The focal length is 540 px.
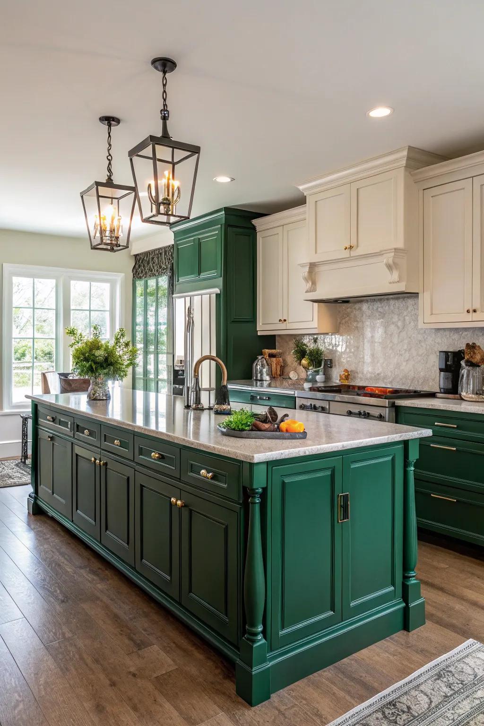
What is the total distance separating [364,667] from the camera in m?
2.19

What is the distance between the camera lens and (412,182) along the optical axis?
3924 millimetres

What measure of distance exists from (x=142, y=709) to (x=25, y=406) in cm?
553

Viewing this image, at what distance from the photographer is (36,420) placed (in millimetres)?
4316

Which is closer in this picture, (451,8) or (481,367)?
(451,8)

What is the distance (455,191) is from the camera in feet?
12.2

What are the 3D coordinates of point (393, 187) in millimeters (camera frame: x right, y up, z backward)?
(1107, 1279, -3941)

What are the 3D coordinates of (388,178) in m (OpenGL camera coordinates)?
(1.08, 1.36, -3.98)

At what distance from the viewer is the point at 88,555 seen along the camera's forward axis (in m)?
3.41

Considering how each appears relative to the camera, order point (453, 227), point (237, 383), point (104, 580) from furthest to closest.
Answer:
point (237, 383)
point (453, 227)
point (104, 580)

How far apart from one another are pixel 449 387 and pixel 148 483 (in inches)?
93.6

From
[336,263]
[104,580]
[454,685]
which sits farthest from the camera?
[336,263]

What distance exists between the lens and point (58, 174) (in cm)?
450

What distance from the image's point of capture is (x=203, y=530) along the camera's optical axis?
226cm

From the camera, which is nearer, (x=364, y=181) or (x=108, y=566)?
(x=108, y=566)

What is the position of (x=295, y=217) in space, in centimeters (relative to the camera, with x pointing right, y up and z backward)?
(51, 139, -514)

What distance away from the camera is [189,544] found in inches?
92.9

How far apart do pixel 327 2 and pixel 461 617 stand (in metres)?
2.83

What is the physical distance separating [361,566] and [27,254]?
5.99 meters

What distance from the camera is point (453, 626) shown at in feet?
8.27

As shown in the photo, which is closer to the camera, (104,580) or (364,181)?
(104,580)

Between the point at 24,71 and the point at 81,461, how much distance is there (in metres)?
2.25

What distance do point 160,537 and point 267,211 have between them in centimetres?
395
